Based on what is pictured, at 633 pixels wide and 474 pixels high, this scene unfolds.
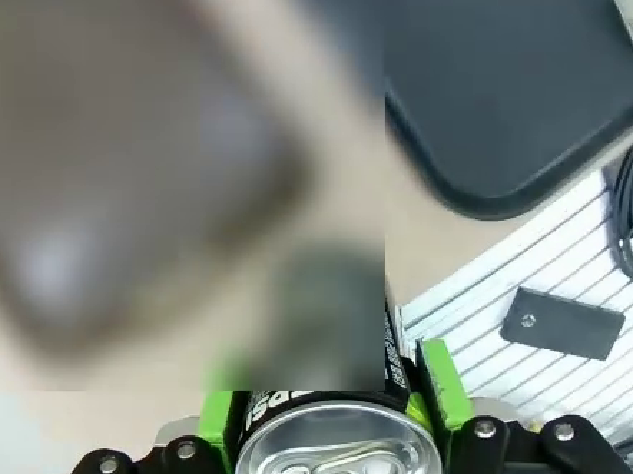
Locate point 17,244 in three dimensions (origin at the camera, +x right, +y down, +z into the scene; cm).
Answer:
(-24.3, 0.6, 37.4)

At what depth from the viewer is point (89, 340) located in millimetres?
400

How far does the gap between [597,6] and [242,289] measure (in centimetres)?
33.8

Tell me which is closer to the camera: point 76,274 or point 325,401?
point 325,401

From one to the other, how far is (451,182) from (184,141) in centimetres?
19.0

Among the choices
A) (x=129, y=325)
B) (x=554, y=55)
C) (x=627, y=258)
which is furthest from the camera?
(x=627, y=258)

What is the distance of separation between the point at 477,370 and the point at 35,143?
510mm

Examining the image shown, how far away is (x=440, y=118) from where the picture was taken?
0.340 m

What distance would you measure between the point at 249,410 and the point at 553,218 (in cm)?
48.3

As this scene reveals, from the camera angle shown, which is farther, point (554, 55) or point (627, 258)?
point (627, 258)

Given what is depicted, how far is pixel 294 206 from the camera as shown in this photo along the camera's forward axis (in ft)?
1.181

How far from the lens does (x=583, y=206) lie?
0.507 metres

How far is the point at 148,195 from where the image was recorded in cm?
36.0

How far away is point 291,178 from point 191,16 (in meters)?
0.132

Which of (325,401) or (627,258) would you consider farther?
(627,258)

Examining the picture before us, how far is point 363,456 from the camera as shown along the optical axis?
109 millimetres

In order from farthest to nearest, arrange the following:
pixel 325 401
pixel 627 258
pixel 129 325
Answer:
pixel 627 258
pixel 129 325
pixel 325 401

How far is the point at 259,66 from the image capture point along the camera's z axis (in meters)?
0.332

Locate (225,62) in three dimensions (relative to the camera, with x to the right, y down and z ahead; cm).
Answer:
(-6.1, -11.8, 33.1)

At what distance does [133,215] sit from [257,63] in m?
0.142

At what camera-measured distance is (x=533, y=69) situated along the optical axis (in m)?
0.328

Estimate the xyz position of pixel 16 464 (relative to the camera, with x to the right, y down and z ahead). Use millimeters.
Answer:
(-326, 249, 460)

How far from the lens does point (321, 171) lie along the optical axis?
354mm
